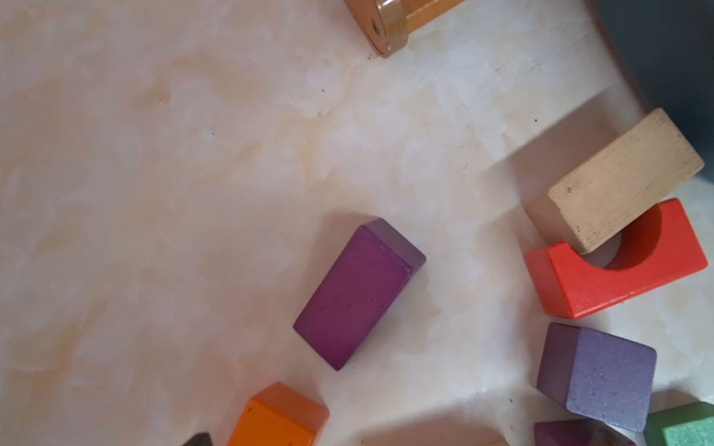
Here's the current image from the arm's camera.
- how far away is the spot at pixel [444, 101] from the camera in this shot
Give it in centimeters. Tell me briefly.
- 18 cm or so.
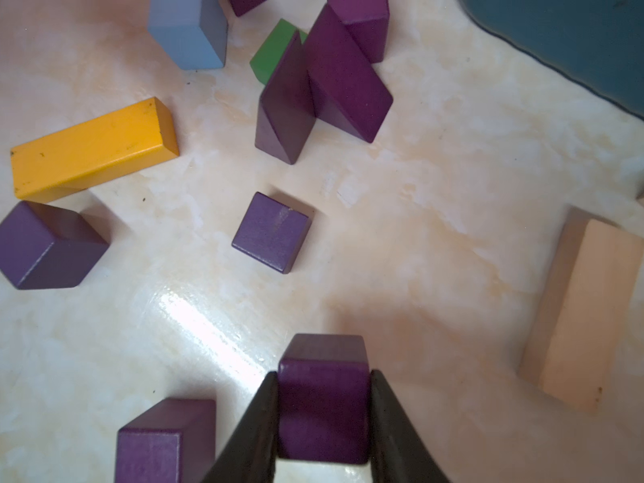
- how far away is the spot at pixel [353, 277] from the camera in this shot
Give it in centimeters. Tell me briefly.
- 14 cm or so.
